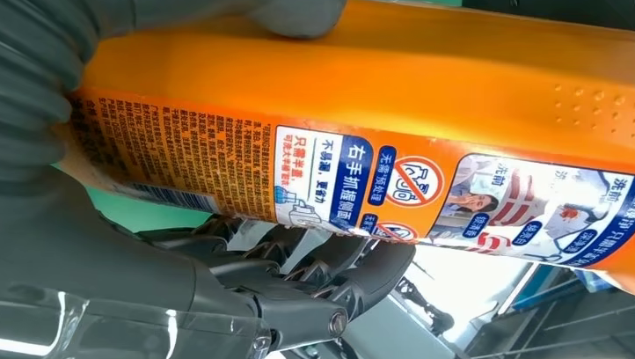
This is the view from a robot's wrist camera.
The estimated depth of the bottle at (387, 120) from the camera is 8.9 cm.
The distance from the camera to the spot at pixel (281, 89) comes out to 9.1 cm.
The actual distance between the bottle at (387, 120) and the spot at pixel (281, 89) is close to 2.6 cm.
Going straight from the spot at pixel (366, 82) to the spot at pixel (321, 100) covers 1.1 cm.
